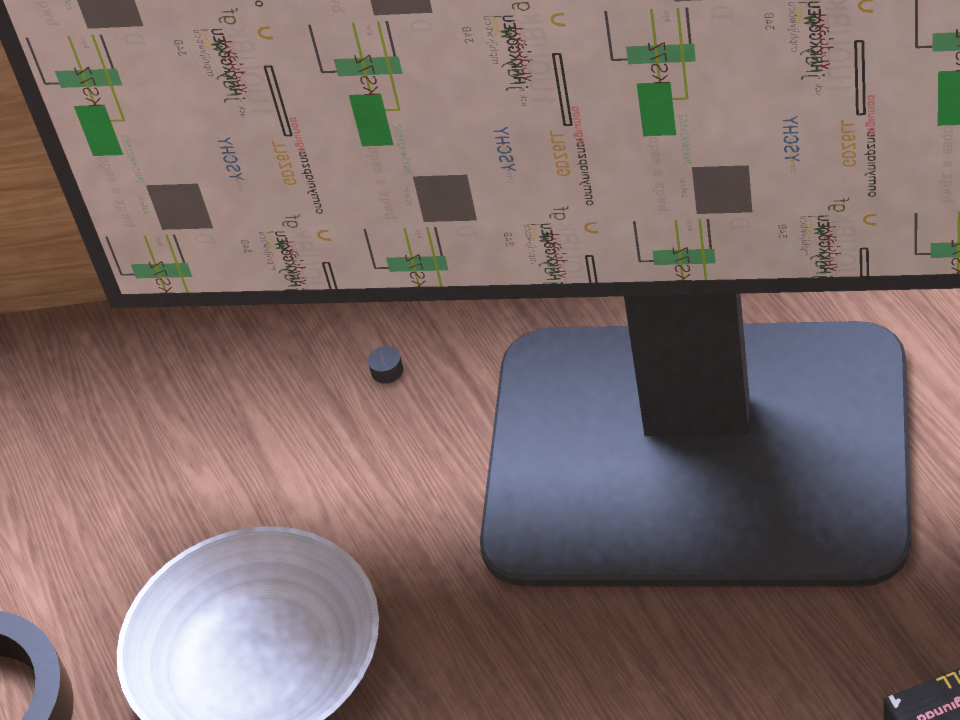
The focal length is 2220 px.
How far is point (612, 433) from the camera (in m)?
1.181
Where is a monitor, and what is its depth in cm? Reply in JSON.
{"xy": [556, 200], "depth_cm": 103.0}
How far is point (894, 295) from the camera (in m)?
1.227
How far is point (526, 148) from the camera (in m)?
1.006
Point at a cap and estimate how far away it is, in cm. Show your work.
Pixel: (385, 364)
Edge pixels: (380, 347), (390, 382)
Size in pixels = sqrt((390 - 380)**2 + (382 - 347)**2) = 36 px
Real size ~ 2.1 cm
Distance from the camera = focal length * real size / size in pixels = 2220 * 2.1 / 36 = 129.5 cm
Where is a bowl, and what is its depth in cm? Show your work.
Pixel: (249, 630)
Edge pixels: (124, 623), (378, 623)
Size in pixels = 378 - 124 = 254 px
Real size ~ 13.2 cm
Distance from the camera = focal length * real size / size in pixels = 2220 * 13.2 / 254 = 115.4 cm
